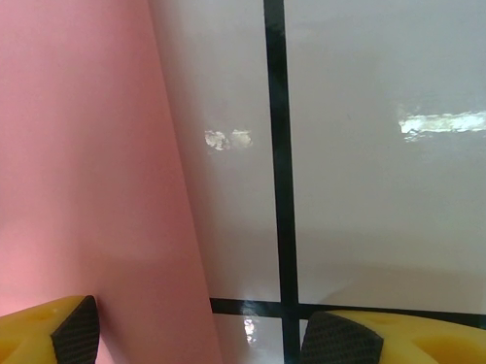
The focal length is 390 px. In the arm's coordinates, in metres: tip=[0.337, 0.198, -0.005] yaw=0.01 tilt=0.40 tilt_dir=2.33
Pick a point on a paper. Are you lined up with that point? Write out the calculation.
Paper: pixel (41, 158)
Where the gripper would land: (213, 313)
Offset right in the image ≈ -0.038 m
Offset up in the image ≈ 0.038 m
Image right, in the arm's axes = (cos(yaw), sin(yaw)) = (cos(0.01), sin(0.01)) = (1.000, 0.010)
Image up, in the arm's axes = (-sin(yaw), cos(yaw)) = (-0.010, 1.000)
Move = offset right × image right + offset up × image up = -0.038 × (1.000, 0.010) + 0.038 × (-0.010, 1.000) = (-0.038, 0.038) m
Target = tip + move = (0.337, 0.198) + (-0.038, 0.038) = (0.299, 0.236) m
Length of the move = √((-0.038)² + 0.038²) = 0.054 m
Lined up (within 0.02 m)? 0.054 ≥ 0.02, so no
